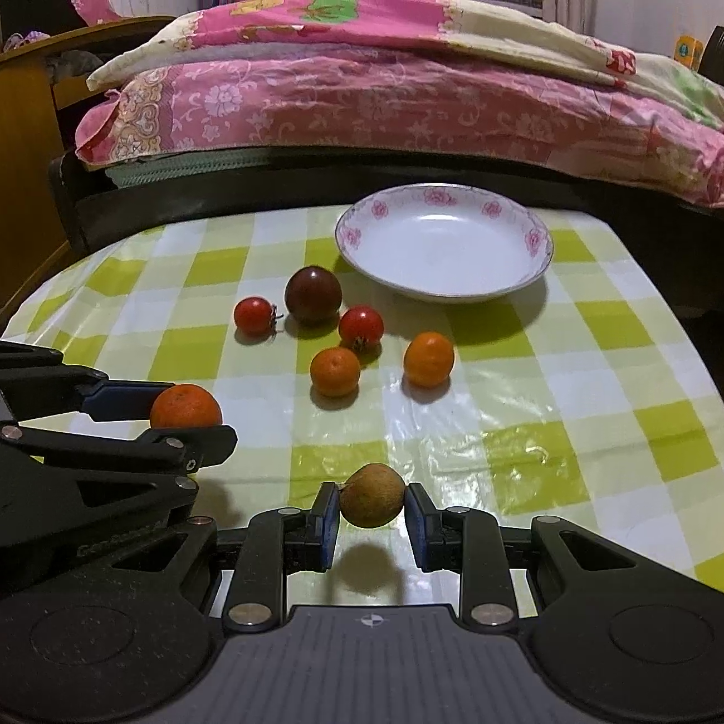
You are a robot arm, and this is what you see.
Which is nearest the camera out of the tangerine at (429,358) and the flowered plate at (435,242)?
The tangerine is the nearer one.
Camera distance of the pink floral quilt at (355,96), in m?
It's 0.332 m away.
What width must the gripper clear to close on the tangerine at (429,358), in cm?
roughly 3.0 cm
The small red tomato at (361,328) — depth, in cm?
Looks like 26.6 cm.
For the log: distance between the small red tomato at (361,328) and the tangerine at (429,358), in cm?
Straight line: 5.1 cm.
